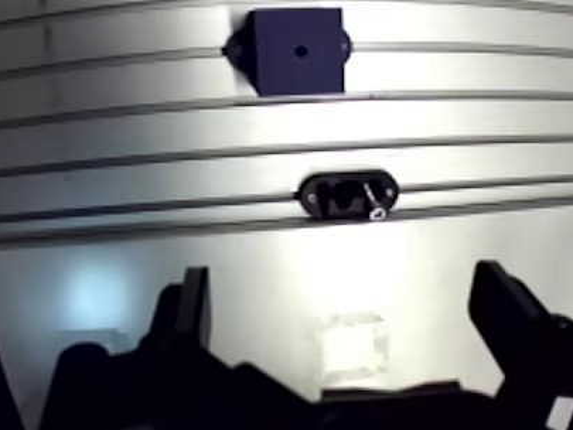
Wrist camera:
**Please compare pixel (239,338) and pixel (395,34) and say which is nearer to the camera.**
Going with pixel (395,34).

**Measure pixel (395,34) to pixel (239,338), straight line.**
The distance is about 0.369m.

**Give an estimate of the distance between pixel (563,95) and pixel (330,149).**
It comes to 0.289m.

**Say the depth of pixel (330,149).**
Somewhere near 0.546m.

